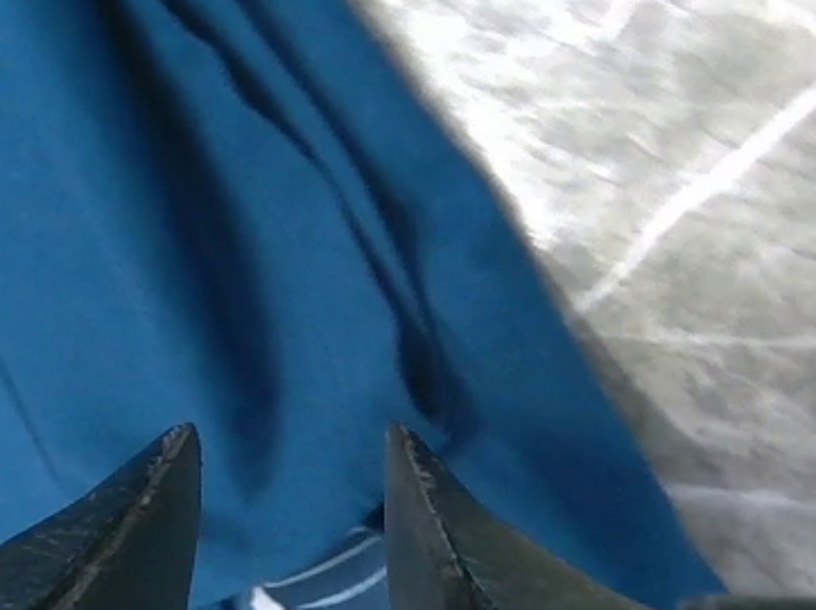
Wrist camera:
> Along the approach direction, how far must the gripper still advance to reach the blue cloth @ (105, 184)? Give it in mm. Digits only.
64
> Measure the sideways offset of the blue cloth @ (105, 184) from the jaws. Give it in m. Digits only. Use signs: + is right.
-0.041
